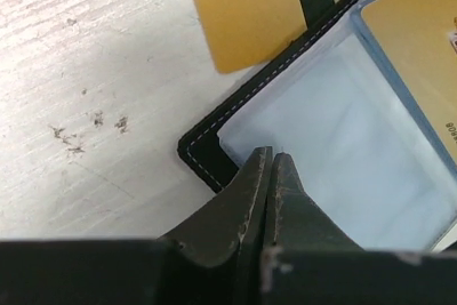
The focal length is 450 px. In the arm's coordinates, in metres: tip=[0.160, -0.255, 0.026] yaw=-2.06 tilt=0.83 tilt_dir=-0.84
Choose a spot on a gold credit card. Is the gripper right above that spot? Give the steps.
Gold credit card: pixel (443, 27)
Going straight down, the gripper lands at: (261, 153)
Error right in the image: about 0.054 m
Error up in the image: about 0.045 m
Image right, in the arm's axes = (cos(yaw), sin(yaw)) = (cos(-2.06), sin(-2.06)) = (-0.470, -0.883)
Image up, in the arm's axes = (-sin(yaw), cos(yaw)) = (0.883, -0.470)
Move = error right * image right + error up * image up = 0.054 * (-0.470, -0.883) + 0.045 * (0.883, -0.470) = (0.014, -0.069) m
Goal = tip + move = (0.160, -0.255) + (0.014, -0.069) = (0.174, -0.324) m
Length of the move = sqrt(0.014^2 + (-0.069)^2) = 0.070 m
Lined up (within 0.02 m)? 0.070 >= 0.02, so no
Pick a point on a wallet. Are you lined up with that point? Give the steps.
Wallet: pixel (385, 153)
Going straight down, the gripper lands at: (261, 153)
Error right in the image: about 0.047 m
Error up in the image: about -0.001 m
Image right, in the arm's axes = (cos(yaw), sin(yaw)) = (cos(-2.06), sin(-2.06)) = (-0.470, -0.883)
Image up, in the arm's axes = (-sin(yaw), cos(yaw)) = (0.883, -0.470)
Move = error right * image right + error up * image up = 0.047 * (-0.470, -0.883) + (-0.001) * (0.883, -0.470) = (-0.023, -0.041) m
Goal = tip + move = (0.160, -0.255) + (-0.023, -0.041) = (0.137, -0.296) m
Length of the move = sqrt((-0.023)^2 + (-0.041)^2) = 0.047 m
Lined up (within 0.02 m)? 0.047 >= 0.02, so no
